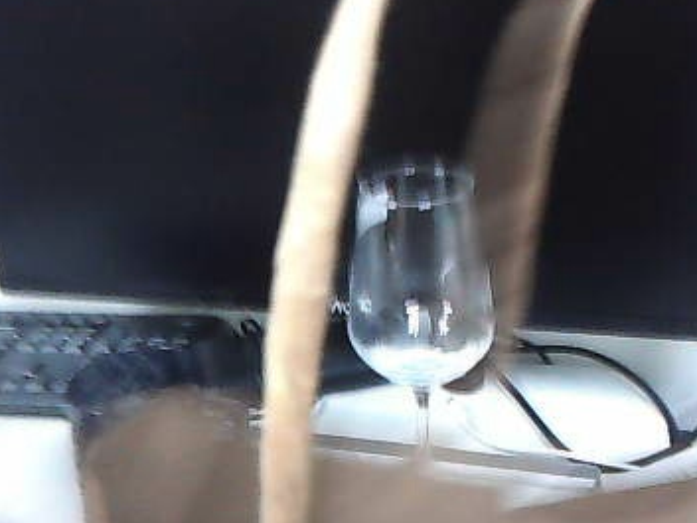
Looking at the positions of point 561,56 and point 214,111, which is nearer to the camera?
point 561,56

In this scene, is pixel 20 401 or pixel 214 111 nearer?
pixel 214 111

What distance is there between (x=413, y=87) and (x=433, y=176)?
0.331ft

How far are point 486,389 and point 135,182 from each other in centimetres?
29.8

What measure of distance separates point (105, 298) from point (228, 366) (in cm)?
10.8

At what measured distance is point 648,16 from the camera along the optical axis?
48.1cm

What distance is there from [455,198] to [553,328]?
0.172m

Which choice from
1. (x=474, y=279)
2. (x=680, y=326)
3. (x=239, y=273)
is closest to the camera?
(x=474, y=279)

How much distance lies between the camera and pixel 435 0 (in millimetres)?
511

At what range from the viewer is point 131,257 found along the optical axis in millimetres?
653

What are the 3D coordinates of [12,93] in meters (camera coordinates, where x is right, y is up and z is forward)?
(-0.227, 0.114, 0.620)

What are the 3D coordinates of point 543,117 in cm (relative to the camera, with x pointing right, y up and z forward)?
(11.5, 8.5, 52.2)

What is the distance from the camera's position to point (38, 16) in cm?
58.8

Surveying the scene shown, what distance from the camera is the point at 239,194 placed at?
23.81 inches

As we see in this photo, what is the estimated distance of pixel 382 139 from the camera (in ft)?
1.825

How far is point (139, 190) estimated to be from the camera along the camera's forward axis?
626 millimetres

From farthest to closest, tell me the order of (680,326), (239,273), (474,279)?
(239,273)
(680,326)
(474,279)

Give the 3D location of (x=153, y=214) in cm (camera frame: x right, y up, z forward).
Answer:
(-13.6, 3.3, 63.1)

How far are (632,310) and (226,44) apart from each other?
0.304 metres

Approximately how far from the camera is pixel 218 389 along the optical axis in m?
0.632

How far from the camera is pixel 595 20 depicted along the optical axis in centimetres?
49.0

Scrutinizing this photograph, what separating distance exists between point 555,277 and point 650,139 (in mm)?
107
